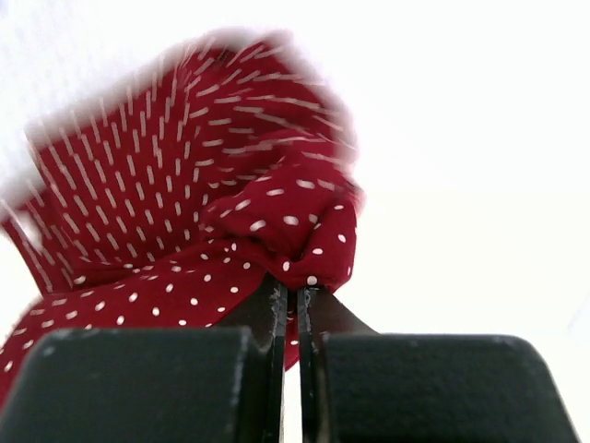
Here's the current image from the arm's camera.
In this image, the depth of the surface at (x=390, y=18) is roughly 27 cm.
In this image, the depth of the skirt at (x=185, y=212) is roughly 23 cm.
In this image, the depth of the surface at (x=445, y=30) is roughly 28 cm.
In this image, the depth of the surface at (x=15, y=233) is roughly 24 cm.
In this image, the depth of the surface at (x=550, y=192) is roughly 30 cm.
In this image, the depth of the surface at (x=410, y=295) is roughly 29 cm.
